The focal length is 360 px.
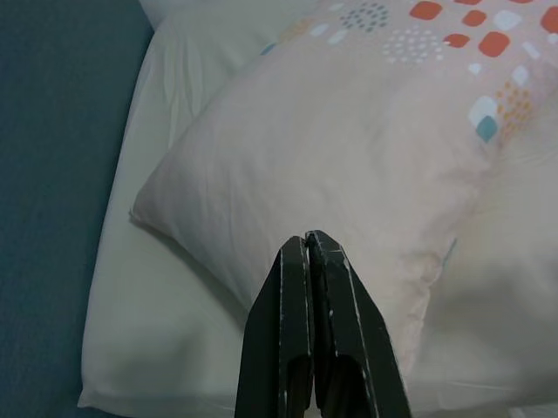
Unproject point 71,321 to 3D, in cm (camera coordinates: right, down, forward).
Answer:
(-25.4, 13.8, 43.4)

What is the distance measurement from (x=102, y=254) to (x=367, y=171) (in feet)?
1.234

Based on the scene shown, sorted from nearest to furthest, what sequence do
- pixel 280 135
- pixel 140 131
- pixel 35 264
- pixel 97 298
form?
pixel 280 135 → pixel 35 264 → pixel 97 298 → pixel 140 131

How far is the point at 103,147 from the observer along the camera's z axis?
0.539 meters

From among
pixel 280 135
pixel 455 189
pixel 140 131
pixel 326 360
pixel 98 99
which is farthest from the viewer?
pixel 140 131

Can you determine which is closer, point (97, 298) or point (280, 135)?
point (280, 135)

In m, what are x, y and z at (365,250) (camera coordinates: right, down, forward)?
(0.066, 0.031, 0.267)

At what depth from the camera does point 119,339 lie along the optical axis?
1.340 ft

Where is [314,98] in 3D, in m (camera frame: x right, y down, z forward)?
(0.035, -0.109, 0.347)

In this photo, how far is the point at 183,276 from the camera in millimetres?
430

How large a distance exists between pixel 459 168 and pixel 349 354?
283 millimetres

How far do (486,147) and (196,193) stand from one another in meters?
0.272

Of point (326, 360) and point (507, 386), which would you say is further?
point (507, 386)

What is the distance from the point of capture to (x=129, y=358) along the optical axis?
0.394 meters

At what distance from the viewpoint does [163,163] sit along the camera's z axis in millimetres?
416

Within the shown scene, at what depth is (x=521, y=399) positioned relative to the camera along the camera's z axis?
318mm

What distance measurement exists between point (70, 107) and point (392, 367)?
0.535 metres

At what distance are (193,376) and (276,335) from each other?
1.138 feet

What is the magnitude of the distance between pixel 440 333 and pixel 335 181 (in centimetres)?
18.1

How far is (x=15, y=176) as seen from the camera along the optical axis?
0.376m

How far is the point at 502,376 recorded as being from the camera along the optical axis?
315 millimetres

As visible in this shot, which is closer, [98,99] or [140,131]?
[98,99]

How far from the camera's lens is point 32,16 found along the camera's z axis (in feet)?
1.403
